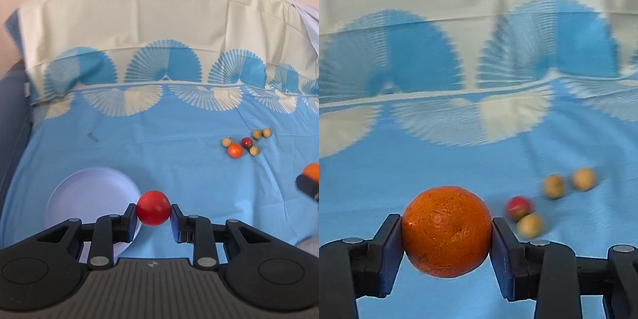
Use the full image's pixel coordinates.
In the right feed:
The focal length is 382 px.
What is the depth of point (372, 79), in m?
0.657
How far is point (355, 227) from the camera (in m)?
0.435
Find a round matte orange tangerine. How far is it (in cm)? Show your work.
Location: (446, 230)
Edge pixels: (446, 186), (446, 278)
Size in pixels = 278 - 186 = 92 px
Actual size: about 3.3 cm
Distance = focal length * actual size / size in pixels = 382 * 3.3 / 92 = 13.7 cm
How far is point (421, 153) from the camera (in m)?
0.543
